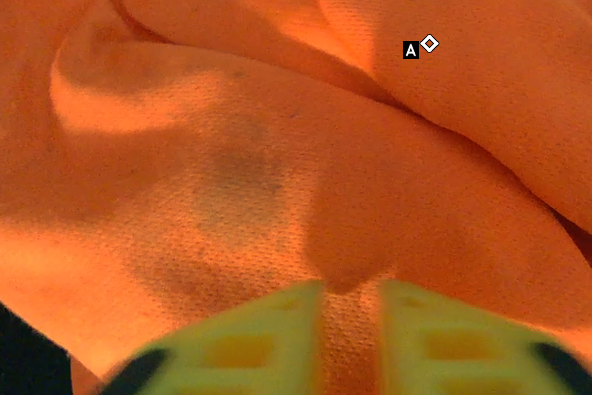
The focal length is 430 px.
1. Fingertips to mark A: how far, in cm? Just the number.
6.8
